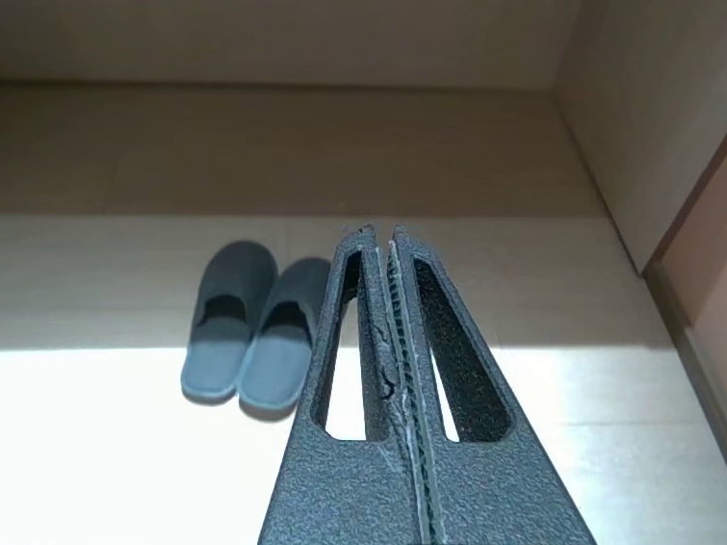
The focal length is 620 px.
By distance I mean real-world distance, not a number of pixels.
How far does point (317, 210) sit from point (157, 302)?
1.000ft

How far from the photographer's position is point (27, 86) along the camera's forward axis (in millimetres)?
1211

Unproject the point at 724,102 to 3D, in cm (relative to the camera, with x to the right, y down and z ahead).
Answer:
(45.2, -21.4, 79.4)

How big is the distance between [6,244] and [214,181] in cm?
34.4

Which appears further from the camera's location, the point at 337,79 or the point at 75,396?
the point at 337,79

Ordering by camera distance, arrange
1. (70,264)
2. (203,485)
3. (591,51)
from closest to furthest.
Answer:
(203,485), (70,264), (591,51)

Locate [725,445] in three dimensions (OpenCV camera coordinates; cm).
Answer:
(45.3, 21.7, 79.4)

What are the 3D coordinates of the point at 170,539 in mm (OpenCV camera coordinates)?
(-217, 300, 682)

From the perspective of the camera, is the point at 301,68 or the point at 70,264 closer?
the point at 70,264

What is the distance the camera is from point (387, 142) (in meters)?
1.171

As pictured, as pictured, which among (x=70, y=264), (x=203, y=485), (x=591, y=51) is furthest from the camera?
(x=591, y=51)

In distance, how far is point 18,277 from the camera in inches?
35.48

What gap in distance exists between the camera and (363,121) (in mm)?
1207

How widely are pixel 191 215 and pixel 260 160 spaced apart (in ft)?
0.577

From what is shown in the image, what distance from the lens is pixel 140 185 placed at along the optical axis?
1047 mm

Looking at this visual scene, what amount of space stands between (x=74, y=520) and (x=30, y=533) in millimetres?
48

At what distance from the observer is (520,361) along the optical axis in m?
0.869

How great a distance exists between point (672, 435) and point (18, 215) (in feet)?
3.355

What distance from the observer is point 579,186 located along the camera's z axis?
1.121 metres

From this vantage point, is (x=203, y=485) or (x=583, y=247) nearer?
(x=203, y=485)

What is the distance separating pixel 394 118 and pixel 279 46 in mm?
266

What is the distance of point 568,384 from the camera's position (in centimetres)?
85.2

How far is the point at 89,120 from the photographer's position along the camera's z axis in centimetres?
115.1
